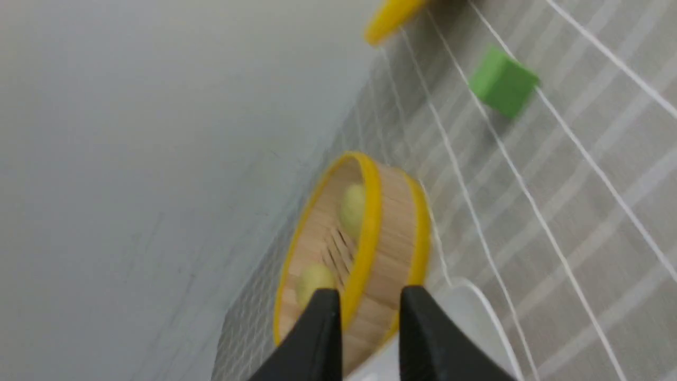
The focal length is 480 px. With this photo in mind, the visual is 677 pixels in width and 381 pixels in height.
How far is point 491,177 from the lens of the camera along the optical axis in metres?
0.398

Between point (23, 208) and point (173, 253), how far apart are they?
27.8cm

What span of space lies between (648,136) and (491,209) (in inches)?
5.15

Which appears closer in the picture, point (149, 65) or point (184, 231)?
point (149, 65)

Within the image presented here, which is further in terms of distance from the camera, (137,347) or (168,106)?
(137,347)

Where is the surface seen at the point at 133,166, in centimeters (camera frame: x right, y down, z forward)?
(-39.0, -6.0, 87.1)

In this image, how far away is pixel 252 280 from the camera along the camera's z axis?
1.007 meters

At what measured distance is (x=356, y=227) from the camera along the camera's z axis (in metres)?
0.501

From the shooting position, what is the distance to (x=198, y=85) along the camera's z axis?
799 millimetres

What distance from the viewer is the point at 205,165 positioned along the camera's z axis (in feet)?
2.907

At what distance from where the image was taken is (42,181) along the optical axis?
2.843 feet

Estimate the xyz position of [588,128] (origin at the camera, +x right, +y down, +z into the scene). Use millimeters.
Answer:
(157, -46, 316)

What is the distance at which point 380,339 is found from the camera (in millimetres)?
436

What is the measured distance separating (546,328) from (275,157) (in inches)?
26.52

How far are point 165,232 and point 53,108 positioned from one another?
0.296m

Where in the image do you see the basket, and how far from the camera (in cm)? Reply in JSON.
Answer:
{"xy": [401, 228], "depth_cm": 43.9}

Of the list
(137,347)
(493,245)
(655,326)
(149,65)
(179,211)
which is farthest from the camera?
(137,347)

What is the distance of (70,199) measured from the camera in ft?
2.930
